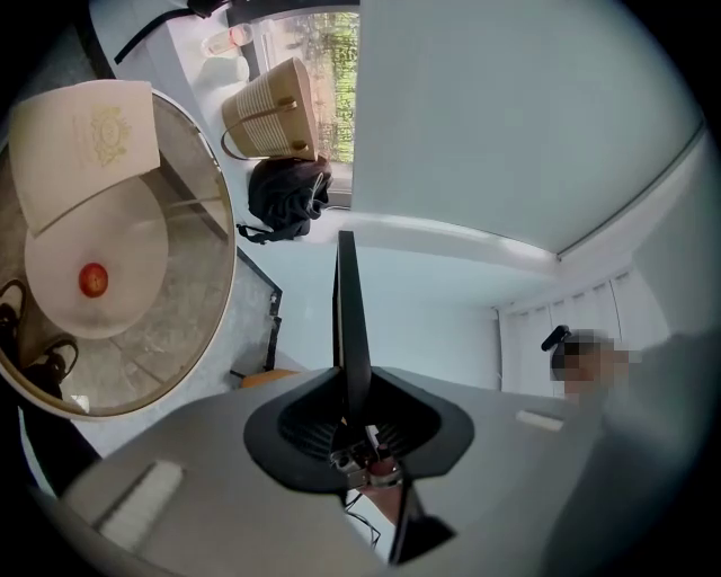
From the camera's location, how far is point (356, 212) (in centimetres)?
88.6

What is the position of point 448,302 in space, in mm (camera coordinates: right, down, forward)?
(988, 165, 1727)

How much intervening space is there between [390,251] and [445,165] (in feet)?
1.571

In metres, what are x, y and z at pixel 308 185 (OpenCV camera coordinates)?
(-0.161, -0.327, 0.485)

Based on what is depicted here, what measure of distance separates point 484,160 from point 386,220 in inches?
22.08

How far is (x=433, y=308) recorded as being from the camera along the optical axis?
179.7 centimetres

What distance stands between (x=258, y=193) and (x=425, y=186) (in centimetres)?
70.2

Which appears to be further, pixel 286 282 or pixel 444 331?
pixel 444 331

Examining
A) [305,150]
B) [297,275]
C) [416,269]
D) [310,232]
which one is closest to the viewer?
[305,150]

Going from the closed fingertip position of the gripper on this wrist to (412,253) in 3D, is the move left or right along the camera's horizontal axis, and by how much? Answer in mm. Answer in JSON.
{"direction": "right", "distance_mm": 278}

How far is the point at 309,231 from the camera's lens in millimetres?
818

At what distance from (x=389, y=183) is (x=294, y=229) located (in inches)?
18.55

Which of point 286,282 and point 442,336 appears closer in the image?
point 286,282

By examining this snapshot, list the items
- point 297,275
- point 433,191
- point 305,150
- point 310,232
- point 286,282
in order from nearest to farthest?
1. point 305,150
2. point 433,191
3. point 310,232
4. point 297,275
5. point 286,282

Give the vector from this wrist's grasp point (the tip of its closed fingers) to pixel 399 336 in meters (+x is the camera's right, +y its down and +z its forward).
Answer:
(0.413, 0.451, 1.576)

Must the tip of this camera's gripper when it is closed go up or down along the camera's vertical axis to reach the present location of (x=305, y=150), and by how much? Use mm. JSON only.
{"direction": "up", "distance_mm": 500}

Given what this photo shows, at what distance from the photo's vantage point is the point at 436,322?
1.747 meters

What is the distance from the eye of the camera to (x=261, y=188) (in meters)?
0.506

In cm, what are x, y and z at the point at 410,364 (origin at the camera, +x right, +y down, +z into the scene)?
(53.0, 78.5, 160.2)

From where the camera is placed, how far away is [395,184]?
27.38 inches

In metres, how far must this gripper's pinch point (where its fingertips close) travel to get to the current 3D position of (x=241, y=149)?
0.725

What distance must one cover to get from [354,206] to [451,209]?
520 millimetres

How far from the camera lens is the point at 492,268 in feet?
3.029

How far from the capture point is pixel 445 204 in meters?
0.774

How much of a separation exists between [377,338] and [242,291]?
1292 millimetres

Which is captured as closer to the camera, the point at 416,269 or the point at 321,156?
the point at 321,156

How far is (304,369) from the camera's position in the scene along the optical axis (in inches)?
62.02
